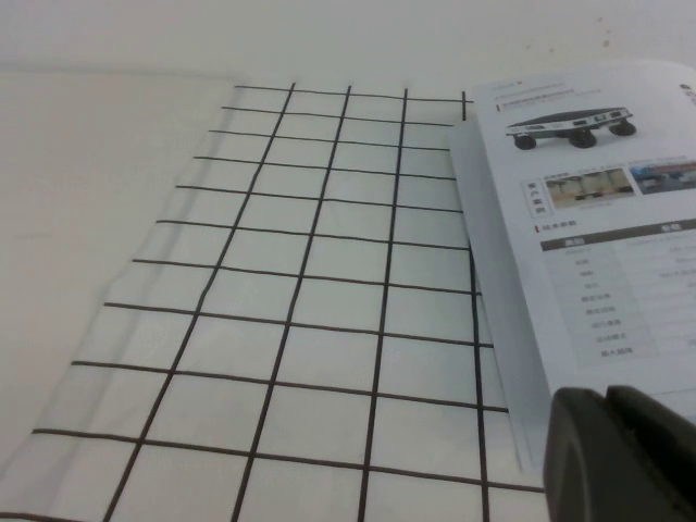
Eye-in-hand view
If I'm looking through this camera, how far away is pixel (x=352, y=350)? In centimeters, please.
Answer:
About 34.1 cm.
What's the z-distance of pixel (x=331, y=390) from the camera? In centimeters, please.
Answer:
About 32.0 cm.
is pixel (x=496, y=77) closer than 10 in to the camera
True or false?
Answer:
False.
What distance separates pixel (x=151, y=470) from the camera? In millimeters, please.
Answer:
About 289 mm.
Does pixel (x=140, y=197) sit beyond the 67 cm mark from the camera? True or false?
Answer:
False.
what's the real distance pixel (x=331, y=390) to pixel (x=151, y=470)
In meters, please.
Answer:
About 0.089 m.
